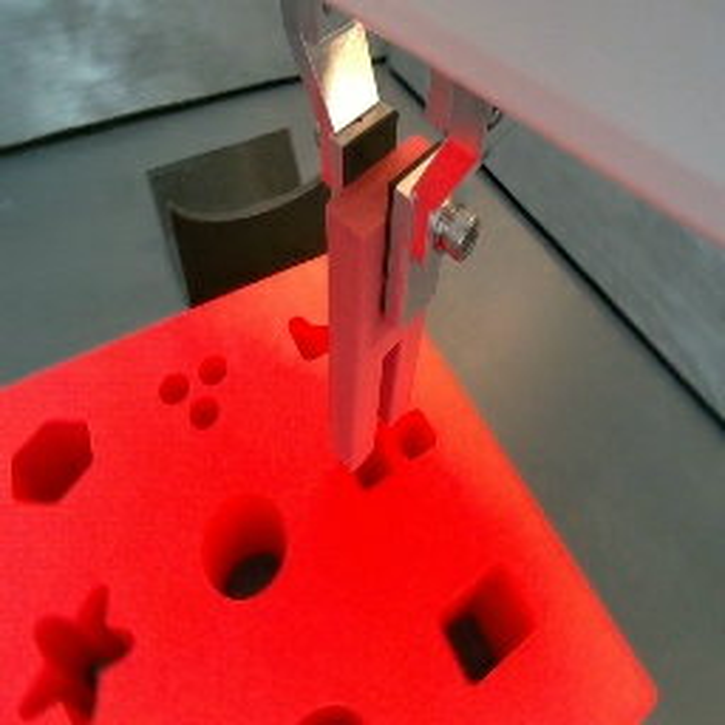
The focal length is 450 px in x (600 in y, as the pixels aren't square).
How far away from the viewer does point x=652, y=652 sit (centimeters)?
It's 22.3 centimeters away.
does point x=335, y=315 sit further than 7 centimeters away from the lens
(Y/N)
Y
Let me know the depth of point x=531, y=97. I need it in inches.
Its depth is about 2.6 inches.
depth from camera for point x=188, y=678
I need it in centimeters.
16.0 centimeters from the camera.
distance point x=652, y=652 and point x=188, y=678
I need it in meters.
Around 0.222 meters, point to point.
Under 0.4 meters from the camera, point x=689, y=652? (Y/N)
Y
